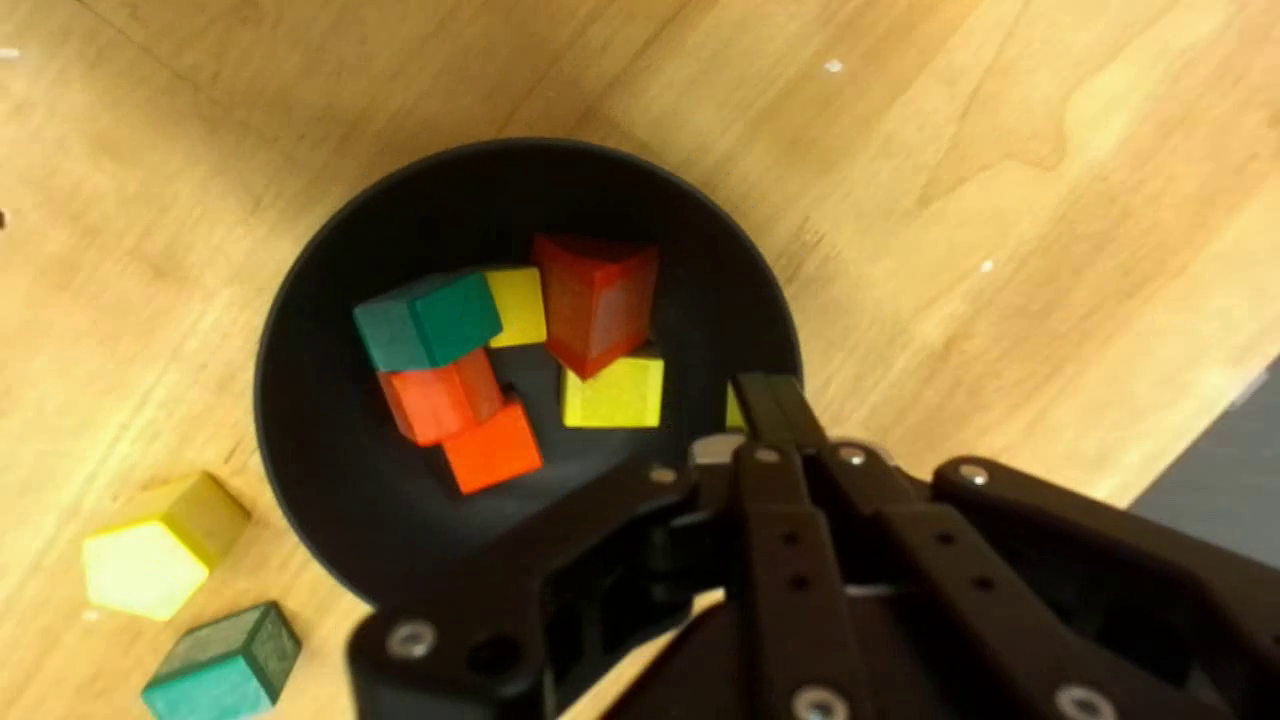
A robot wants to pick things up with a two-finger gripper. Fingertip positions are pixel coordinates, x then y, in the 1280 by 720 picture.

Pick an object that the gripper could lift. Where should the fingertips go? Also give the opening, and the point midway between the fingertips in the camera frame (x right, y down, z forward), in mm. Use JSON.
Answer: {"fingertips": [[104, 480], [245, 572]], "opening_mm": 60, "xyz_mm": [-178, 62, 280]}

